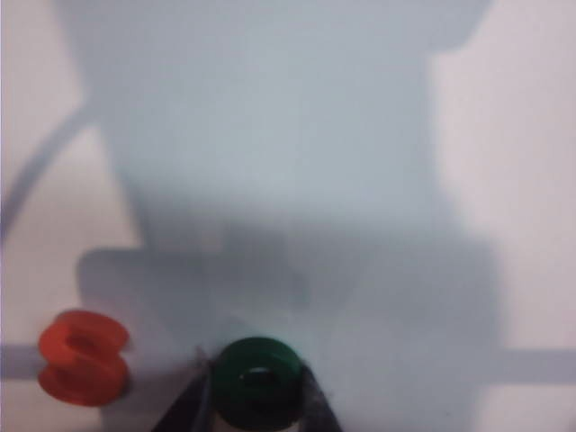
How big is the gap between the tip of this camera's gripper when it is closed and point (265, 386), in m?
0.004

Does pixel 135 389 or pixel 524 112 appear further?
pixel 135 389

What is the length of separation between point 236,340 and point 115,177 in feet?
0.156

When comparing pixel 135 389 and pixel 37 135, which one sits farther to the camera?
pixel 135 389

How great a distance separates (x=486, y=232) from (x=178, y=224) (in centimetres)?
6.9

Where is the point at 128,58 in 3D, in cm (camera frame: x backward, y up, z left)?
(-8.1, 3.1, 3.2)

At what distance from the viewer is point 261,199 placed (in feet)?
0.295

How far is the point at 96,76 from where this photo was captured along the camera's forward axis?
82 millimetres

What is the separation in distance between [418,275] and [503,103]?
4.1 cm

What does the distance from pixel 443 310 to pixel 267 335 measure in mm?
43

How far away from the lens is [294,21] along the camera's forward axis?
3.10 inches

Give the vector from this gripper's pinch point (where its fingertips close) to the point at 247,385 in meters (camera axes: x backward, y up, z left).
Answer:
(0.000, -0.003, 0.002)

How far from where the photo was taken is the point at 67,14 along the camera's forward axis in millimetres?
78

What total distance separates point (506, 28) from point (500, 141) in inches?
0.86

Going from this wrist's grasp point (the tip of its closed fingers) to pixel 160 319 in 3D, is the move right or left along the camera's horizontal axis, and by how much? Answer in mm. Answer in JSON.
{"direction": "left", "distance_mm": 23}

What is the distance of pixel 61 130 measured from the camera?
8.5cm

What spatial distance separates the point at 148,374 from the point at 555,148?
0.108 meters

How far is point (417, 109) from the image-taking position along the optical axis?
0.084m

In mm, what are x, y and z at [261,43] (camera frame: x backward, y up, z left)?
(-80, 33, 6)

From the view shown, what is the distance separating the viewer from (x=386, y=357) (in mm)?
103

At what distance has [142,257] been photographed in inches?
3.70

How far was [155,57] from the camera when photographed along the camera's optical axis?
0.265 ft

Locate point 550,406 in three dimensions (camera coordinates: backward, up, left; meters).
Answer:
(-0.108, -0.050, -0.068)
